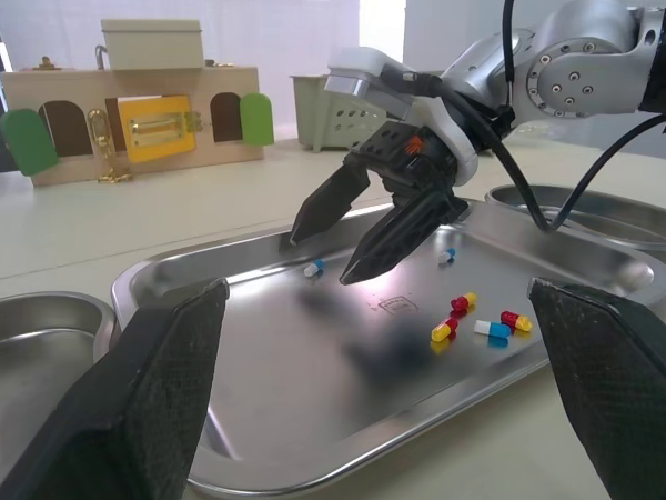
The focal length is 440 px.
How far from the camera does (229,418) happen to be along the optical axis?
0.607ft

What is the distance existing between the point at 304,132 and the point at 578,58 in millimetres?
513

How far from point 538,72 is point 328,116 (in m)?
0.468

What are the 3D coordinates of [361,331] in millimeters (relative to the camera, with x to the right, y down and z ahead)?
(16, 46, 243)

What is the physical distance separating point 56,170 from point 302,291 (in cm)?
42.0

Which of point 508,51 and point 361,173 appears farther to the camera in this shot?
point 361,173

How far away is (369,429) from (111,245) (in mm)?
294

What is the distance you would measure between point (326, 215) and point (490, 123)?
0.401 ft

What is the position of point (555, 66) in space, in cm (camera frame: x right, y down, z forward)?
(12.7, -10.5, 24.3)

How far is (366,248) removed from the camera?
9.45 inches

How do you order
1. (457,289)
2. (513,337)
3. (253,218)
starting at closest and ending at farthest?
(513,337), (457,289), (253,218)

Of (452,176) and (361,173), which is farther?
(361,173)

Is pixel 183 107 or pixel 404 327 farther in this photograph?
pixel 183 107

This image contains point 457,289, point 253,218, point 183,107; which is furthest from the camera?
point 183,107

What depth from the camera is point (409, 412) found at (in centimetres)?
15.8

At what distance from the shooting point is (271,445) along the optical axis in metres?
0.171

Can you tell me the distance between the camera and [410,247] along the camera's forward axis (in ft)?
0.810

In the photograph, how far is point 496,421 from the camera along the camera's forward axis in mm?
180

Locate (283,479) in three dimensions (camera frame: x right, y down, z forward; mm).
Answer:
(-15, 69, 131)

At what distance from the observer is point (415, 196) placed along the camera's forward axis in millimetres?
246

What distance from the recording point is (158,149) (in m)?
0.556

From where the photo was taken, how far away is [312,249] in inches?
12.94

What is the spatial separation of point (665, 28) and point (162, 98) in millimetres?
512
